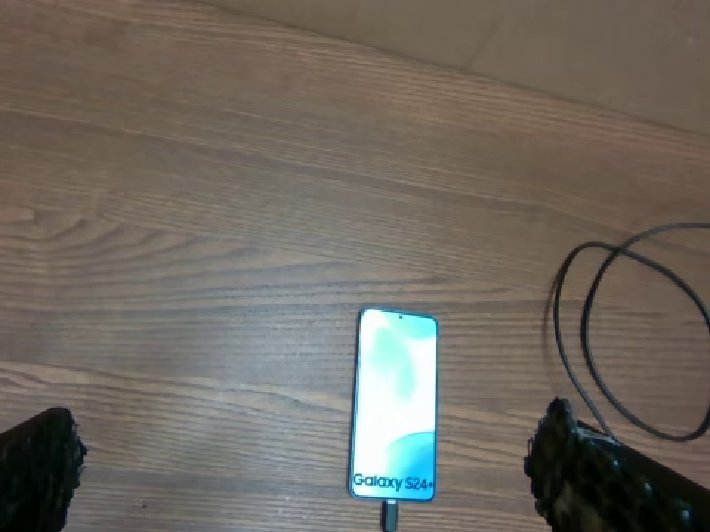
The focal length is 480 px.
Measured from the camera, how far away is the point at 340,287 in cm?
44.5

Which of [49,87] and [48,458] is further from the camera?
[49,87]

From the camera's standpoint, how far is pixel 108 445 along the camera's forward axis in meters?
0.346

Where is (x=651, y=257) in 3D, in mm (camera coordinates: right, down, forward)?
(340, -9, 581)

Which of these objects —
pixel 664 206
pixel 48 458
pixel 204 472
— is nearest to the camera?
pixel 48 458

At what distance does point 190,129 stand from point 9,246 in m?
0.185

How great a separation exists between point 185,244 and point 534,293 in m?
0.351

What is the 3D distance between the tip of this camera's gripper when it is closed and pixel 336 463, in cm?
33.0

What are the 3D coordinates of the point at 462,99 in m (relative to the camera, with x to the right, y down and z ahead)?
(0.121, -0.191, 0.561)

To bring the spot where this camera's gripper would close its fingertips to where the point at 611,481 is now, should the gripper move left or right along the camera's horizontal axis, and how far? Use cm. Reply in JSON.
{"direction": "right", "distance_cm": 4.9}

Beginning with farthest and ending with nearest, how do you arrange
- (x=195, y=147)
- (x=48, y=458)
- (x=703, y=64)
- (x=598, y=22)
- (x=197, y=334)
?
(x=703, y=64)
(x=598, y=22)
(x=195, y=147)
(x=197, y=334)
(x=48, y=458)

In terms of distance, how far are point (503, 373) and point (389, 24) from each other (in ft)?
1.240

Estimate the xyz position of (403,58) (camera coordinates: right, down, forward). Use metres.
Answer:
(0.053, -0.236, 0.551)

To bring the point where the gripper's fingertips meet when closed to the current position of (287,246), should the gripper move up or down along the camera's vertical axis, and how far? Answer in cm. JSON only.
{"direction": "up", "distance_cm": 5.2}

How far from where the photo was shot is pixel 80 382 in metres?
0.351

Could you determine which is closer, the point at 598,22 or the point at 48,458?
the point at 48,458

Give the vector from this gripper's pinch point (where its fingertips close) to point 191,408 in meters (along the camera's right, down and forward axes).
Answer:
(-0.122, 0.080, 0.278)

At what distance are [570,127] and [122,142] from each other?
50.8cm

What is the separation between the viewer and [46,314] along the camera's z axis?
357 mm

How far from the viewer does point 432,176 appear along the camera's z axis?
515 millimetres

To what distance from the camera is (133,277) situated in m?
0.387

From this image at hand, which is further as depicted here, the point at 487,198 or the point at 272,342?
the point at 487,198

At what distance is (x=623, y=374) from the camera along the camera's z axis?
519mm

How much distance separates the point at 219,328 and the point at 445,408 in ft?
0.707

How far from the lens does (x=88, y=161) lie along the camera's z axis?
402 mm

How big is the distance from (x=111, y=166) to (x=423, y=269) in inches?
12.00

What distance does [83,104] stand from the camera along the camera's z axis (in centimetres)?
41.5
